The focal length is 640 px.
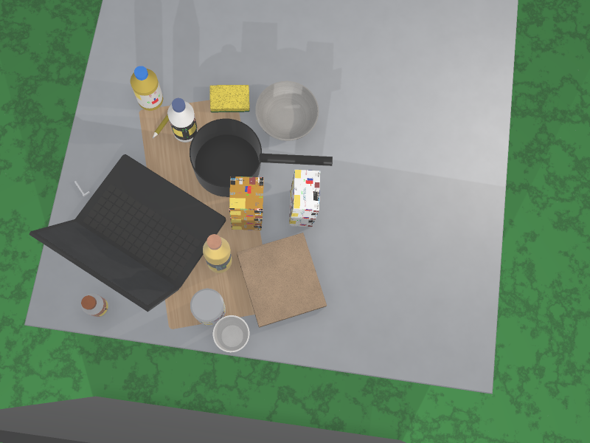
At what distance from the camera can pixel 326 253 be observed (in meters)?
1.569

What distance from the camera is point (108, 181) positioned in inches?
61.50

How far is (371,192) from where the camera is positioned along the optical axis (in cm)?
161.3

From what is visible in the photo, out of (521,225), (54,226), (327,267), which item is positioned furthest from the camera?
(521,225)

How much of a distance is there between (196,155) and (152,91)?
187 mm

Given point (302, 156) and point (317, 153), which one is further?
point (317, 153)

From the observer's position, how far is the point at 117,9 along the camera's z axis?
168.3 centimetres

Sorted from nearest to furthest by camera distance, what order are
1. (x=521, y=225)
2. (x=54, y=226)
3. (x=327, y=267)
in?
1. (x=54, y=226)
2. (x=327, y=267)
3. (x=521, y=225)

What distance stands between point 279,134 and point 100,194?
461 millimetres

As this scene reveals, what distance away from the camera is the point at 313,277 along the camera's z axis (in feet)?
5.022

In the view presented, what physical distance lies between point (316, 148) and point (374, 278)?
357 mm

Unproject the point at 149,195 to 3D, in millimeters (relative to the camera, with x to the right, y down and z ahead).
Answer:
(-353, -64, 1561)

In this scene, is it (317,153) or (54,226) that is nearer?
(54,226)

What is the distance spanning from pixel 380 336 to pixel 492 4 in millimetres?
956

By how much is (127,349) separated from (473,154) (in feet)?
4.752

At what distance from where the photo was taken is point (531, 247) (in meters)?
2.573

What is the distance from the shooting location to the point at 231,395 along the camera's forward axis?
2.365 meters

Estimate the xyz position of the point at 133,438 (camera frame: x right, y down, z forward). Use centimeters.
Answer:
(-31.7, 42.6, 126.1)

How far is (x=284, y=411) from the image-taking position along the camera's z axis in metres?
2.364

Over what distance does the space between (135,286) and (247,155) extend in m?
0.439

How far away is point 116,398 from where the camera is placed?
7.663 ft

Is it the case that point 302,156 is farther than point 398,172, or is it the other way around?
point 398,172

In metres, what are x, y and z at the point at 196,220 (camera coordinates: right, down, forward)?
(-0.238, -0.003, 1.554)
